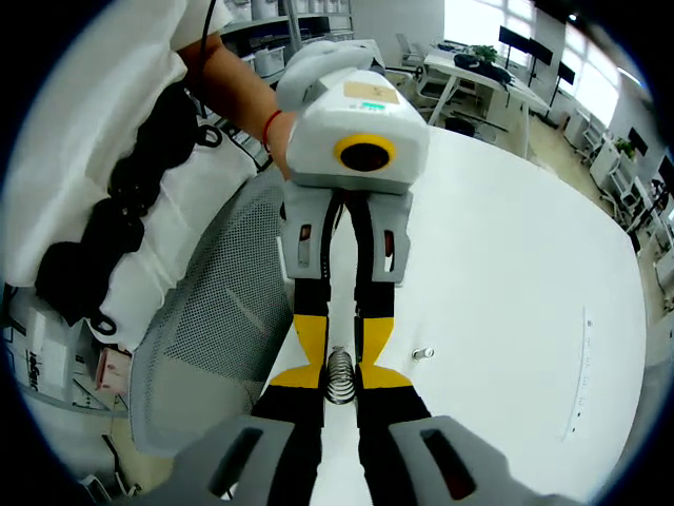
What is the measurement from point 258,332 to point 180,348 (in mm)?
129

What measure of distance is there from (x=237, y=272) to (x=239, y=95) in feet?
0.761

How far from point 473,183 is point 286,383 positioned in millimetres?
524

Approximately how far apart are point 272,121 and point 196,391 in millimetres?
348

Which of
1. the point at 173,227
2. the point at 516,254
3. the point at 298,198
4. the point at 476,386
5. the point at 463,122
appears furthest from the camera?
the point at 463,122

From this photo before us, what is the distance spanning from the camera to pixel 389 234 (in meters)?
0.145

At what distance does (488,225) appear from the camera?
14.48 inches

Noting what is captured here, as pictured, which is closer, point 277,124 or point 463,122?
point 277,124

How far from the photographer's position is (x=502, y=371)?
24.4 centimetres

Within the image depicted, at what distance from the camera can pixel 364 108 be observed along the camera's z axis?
0.246 ft

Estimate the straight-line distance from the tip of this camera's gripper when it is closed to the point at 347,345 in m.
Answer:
0.181

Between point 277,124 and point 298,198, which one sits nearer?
point 298,198

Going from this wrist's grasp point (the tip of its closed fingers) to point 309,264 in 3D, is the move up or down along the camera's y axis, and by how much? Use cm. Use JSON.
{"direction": "up", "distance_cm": 6.0}

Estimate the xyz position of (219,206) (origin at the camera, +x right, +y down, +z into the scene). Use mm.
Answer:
(-144, -65, 229)

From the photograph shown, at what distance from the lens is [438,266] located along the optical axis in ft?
1.116

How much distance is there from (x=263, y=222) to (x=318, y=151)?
23.3 centimetres

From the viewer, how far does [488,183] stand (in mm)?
421

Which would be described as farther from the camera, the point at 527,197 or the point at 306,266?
the point at 527,197

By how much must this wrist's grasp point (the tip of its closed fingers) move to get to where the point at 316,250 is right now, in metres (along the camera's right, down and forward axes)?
(-0.019, -0.068, 0.011)

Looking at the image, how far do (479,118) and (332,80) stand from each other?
115.47 inches

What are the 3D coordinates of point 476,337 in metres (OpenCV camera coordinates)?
(0.206, 0.117, 0.278)

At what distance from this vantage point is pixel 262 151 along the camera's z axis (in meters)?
1.604

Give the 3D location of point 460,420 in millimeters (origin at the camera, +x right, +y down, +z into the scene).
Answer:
(171, 228, 222)

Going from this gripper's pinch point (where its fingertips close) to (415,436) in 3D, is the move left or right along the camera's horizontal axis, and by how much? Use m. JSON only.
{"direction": "right", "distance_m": 0.017}

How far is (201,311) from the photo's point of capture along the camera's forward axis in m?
0.250

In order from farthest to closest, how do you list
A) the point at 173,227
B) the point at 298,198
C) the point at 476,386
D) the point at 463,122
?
the point at 463,122
the point at 476,386
the point at 173,227
the point at 298,198

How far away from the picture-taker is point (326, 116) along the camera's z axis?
0.250 feet
